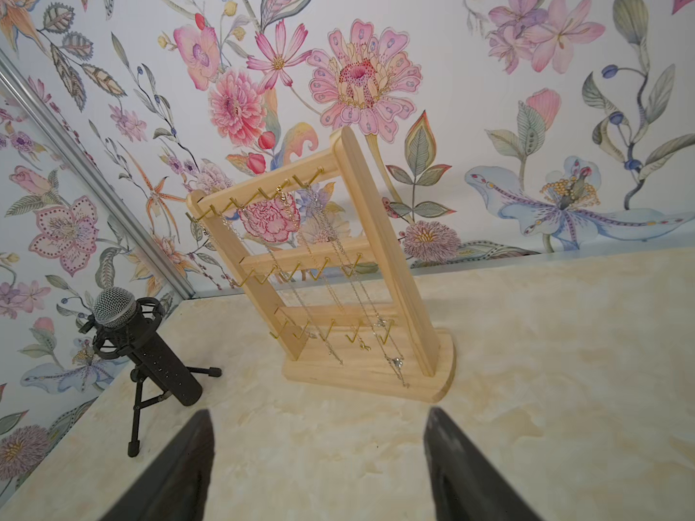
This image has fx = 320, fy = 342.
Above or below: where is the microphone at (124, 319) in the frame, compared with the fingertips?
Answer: Above.
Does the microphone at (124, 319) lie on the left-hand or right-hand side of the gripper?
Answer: Left.
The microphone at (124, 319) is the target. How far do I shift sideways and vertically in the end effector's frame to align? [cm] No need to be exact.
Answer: Left 27 cm, then down 19 cm.
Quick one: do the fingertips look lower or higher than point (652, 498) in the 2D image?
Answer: Higher.
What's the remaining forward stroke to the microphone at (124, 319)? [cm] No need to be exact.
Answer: Approximately 29 cm.
